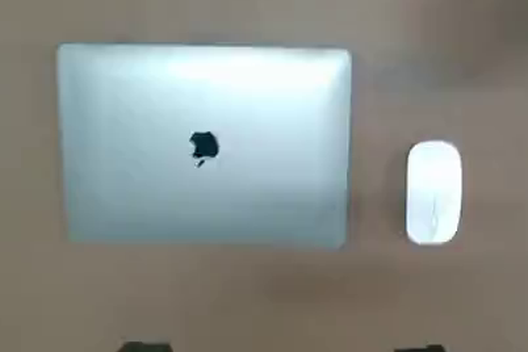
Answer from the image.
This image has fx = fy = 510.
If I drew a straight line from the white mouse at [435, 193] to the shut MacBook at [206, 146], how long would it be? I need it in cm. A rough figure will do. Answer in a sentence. The white mouse and the shut MacBook are 25 centimeters apart.
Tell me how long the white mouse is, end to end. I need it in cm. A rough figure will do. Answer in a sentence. Judging from the image, the white mouse is about 11 centimeters long.
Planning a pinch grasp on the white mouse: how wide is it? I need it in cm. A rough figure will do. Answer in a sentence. The width across the white mouse works out to 6 centimeters.
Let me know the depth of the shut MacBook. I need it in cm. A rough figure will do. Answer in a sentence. From the viewpoint of this photo, the shut MacBook is 54 centimeters away.
